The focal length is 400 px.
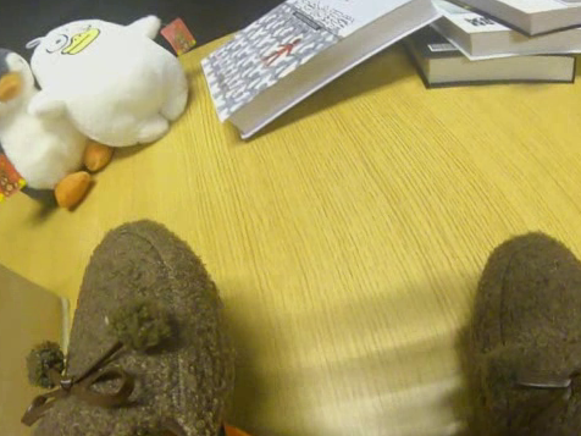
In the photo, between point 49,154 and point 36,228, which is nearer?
point 49,154

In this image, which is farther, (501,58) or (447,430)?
(501,58)

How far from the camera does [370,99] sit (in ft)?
1.204

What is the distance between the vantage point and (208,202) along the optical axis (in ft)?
1.178

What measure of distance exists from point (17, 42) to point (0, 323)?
54.4 cm

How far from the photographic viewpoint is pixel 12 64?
33.5 centimetres

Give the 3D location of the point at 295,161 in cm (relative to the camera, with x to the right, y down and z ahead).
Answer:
(0.6, -5.7, 35.1)

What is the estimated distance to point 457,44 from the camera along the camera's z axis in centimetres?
32.3

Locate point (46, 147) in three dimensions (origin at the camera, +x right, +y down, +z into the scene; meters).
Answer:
(-0.265, -0.102, 0.385)

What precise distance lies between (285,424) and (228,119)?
297mm

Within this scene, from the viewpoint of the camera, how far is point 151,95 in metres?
0.413

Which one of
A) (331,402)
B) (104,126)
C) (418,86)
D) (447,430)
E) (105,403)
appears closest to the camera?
(105,403)

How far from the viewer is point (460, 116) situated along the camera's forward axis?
1.059 feet

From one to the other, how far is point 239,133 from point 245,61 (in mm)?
97

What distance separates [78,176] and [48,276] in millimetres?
140

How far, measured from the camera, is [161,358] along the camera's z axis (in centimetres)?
12.2

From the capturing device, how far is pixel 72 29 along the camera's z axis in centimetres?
37.7

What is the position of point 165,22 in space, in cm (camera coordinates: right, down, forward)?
(-17.0, -35.4, 53.1)

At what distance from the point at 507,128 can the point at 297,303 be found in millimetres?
244

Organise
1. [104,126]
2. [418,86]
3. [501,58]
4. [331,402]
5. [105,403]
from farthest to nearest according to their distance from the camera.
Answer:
[104,126] > [418,86] > [501,58] > [331,402] > [105,403]

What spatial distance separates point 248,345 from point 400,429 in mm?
126

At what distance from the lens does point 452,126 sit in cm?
32.0

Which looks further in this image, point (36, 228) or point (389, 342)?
point (36, 228)
